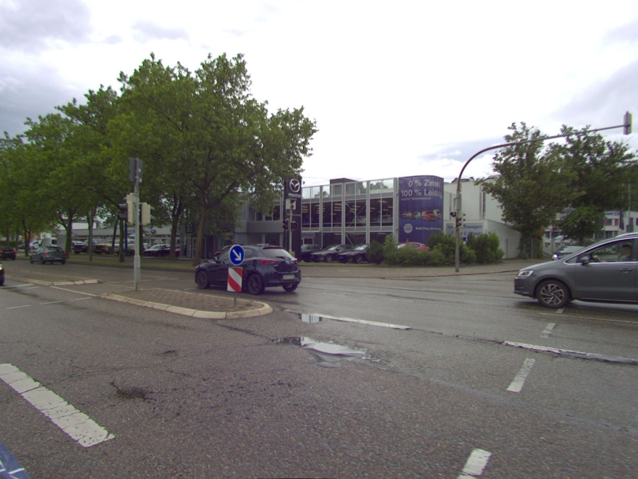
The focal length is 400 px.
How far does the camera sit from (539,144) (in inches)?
1264

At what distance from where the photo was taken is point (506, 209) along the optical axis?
35.2 metres

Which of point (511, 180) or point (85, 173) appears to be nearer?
point (85, 173)

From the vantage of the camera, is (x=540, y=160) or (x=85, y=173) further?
(x=540, y=160)

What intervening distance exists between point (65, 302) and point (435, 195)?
89.1ft

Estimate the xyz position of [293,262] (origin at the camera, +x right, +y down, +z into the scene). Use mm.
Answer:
(-707, 620, 10967)

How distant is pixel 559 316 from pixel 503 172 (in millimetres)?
30027

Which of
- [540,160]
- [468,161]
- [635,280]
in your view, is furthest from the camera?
[540,160]

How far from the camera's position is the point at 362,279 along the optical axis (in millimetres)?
19288

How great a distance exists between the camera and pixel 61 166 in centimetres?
2727

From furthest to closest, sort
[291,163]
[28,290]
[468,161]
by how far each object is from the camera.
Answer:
[291,163] > [468,161] > [28,290]

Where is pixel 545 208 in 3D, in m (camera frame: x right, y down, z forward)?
(18.81, -2.51, 34.13)

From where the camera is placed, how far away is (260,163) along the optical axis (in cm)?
2138

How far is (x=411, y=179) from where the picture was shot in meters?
31.6

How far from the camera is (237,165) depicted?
912 inches

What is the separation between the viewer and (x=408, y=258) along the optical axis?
22.9 m

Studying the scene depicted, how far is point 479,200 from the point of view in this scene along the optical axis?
143 ft

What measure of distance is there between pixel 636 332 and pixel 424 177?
23.6 meters

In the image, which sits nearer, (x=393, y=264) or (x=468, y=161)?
(x=468, y=161)

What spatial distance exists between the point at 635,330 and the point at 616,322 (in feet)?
1.45

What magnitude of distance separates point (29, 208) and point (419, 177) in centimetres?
3580

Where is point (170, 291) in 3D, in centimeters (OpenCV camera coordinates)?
(-442, 152, 1159)

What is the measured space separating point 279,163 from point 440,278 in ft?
35.9
